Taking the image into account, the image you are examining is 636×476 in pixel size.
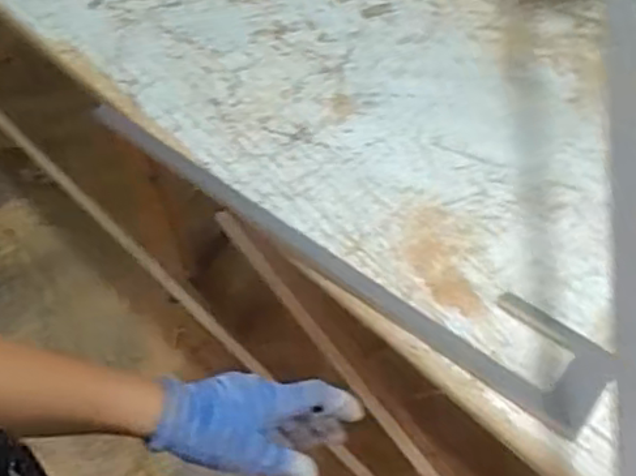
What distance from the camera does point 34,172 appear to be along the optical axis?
2231mm

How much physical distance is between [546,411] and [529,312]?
9.7 centimetres

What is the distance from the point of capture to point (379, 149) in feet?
2.892

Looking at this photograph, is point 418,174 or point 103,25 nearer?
point 418,174

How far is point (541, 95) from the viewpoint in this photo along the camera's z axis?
92.3 cm

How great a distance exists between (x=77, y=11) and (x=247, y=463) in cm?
82.0

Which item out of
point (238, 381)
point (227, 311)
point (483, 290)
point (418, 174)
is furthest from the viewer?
point (227, 311)

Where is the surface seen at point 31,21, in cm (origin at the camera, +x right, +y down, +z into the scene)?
(-41.4, -31.4, 108.7)

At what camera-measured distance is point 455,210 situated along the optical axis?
2.705 ft

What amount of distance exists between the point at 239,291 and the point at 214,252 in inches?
4.56

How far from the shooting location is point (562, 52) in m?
0.962

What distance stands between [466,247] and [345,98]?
27.1 cm

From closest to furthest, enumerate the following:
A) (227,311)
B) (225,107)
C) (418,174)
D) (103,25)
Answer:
(418,174), (225,107), (103,25), (227,311)

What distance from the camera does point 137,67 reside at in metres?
1.019

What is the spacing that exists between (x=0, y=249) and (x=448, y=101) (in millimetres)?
1529

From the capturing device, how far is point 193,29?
1068mm

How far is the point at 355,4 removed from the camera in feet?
3.525

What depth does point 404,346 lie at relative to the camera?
74.0 cm

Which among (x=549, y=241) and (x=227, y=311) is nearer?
(x=549, y=241)

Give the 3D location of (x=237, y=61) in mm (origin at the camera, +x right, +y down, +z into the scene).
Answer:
(-109, -237, 1007)

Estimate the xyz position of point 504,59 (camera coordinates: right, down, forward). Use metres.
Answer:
(0.241, -0.231, 0.963)

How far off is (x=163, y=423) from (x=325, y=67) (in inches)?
23.18

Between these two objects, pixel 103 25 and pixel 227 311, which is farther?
pixel 227 311
